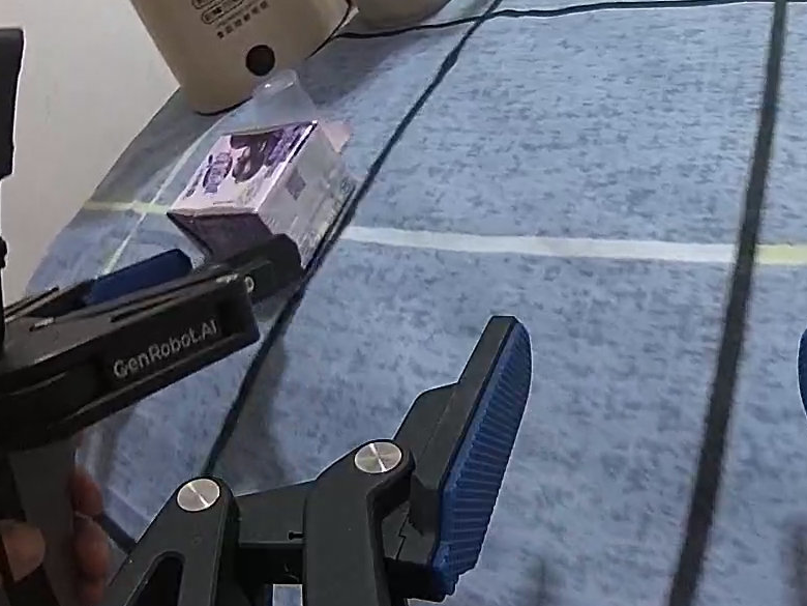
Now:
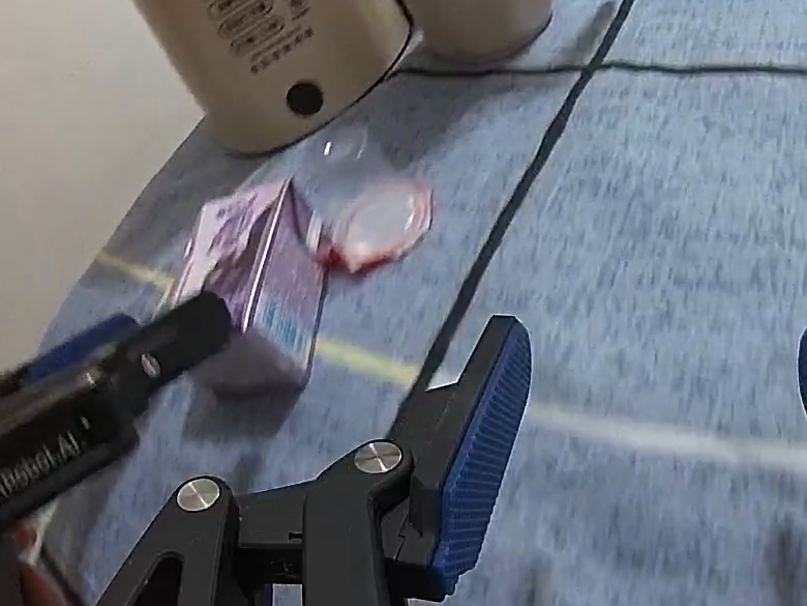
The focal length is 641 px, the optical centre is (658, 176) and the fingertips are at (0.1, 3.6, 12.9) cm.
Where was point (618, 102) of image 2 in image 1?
[499, 37]
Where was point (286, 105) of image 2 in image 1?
[245, 65]
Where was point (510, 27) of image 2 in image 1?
out of view
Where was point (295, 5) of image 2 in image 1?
out of view
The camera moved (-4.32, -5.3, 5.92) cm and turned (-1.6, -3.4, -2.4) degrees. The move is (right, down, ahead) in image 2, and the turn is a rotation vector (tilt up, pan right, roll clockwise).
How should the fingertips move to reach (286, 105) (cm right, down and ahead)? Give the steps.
Match in image 1: (245, 65)
Lens distortion: too large to triangulate
Depth by eye ≈ 29.3 cm
Right of the camera ≈ -19.5 cm
Down from the camera ≈ -3.7 cm
From the fingertips = (right, down, depth) − fingertips = (-19.5, -3.7, 29.3) − (0.1, 3.6, 12.9) = (-19.6, -7.3, 16.4) cm
Between the fingers? no
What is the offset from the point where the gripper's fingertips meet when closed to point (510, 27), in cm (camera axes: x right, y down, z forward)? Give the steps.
Match in image 1: out of view, so can't triangulate
Depth by eye ≈ 30.6 cm
Right of the camera ≈ -7.4 cm
Down from the camera ≈ -7.4 cm
From the fingertips = (right, down, depth) − fingertips = (-7.4, -7.4, 30.6) − (0.1, 3.6, 12.9) = (-7.5, -11.0, 17.7) cm
Between the fingers? no
